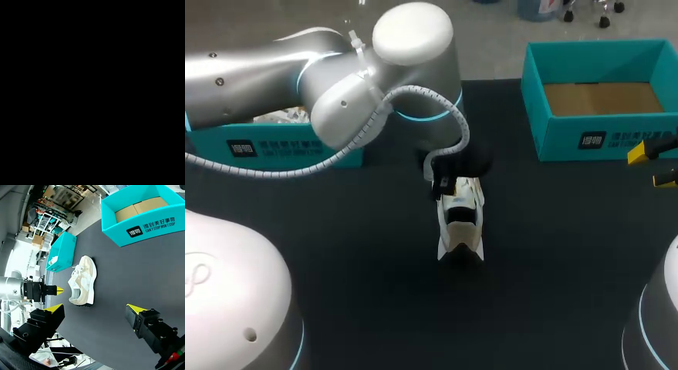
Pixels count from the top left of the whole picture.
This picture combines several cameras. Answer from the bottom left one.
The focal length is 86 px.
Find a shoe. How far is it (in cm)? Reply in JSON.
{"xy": [82, 281], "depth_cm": 42.1}
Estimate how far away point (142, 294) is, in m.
0.284
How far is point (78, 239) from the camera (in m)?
0.728
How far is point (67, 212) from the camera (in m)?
2.704
